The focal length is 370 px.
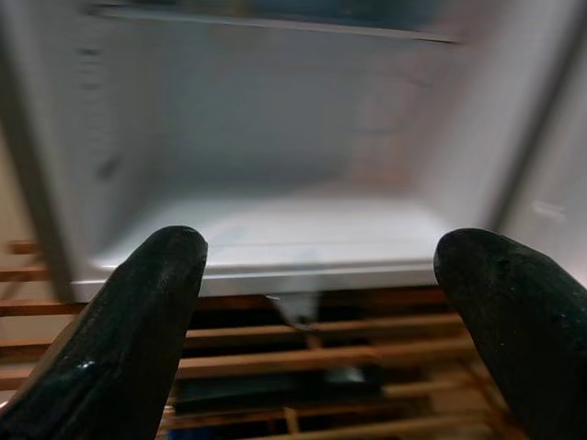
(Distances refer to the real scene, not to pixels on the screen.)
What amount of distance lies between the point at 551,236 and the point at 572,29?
15.4 centimetres

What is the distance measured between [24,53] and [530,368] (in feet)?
0.90

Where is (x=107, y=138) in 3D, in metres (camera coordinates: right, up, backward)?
(-0.157, 0.069, -0.309)

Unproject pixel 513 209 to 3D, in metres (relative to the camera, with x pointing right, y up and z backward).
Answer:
(0.192, 0.009, -0.322)

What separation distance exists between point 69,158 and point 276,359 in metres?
0.22

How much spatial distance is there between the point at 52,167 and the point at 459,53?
0.38 metres

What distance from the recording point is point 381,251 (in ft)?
1.17

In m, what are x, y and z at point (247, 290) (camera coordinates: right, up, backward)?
(-0.040, -0.061, -0.323)

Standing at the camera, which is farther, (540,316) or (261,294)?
(261,294)

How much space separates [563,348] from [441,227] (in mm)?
349

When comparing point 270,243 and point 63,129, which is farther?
point 270,243

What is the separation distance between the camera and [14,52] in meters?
0.21

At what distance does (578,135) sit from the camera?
0.27 m

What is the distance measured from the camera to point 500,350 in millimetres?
77

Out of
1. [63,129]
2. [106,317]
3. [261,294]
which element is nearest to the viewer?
[106,317]

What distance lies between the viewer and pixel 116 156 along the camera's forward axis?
328 millimetres

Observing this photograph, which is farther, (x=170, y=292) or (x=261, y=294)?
(x=261, y=294)

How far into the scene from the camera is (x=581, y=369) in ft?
0.20

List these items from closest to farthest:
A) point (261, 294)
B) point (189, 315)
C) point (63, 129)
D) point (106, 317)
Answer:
1. point (106, 317)
2. point (189, 315)
3. point (63, 129)
4. point (261, 294)

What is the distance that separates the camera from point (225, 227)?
0.37m

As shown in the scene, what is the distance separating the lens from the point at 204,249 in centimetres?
9.9

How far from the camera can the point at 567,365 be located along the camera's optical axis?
0.06 metres

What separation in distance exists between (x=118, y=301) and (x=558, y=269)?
81 millimetres
